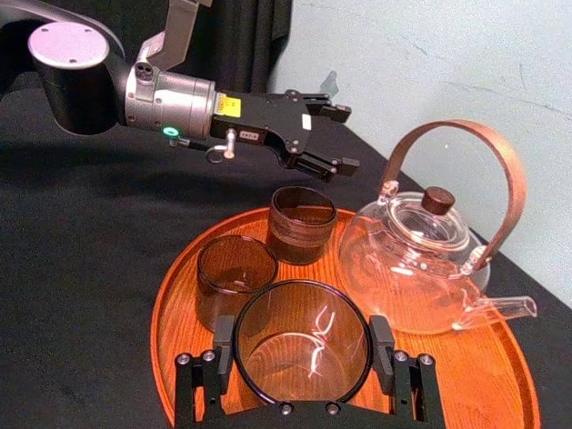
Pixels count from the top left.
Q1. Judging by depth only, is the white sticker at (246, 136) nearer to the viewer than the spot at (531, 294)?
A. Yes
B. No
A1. A. Yes

